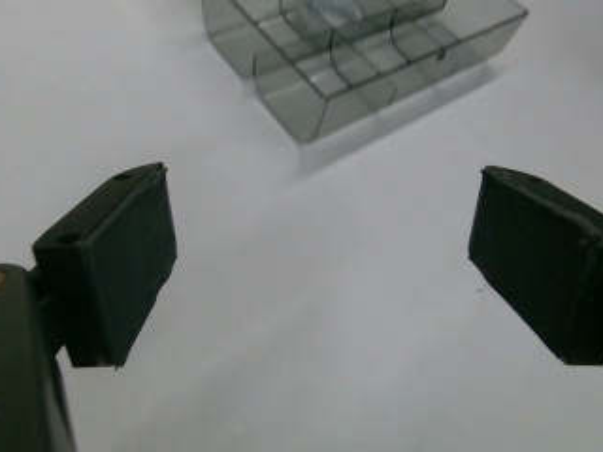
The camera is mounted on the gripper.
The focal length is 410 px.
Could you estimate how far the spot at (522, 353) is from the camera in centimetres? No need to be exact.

20 cm

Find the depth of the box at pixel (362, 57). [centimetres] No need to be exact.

29 cm

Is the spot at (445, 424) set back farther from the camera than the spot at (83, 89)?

Nope

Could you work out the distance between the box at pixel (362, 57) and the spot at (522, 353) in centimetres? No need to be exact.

22 cm

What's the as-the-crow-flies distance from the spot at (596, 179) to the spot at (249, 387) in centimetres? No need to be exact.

26 cm

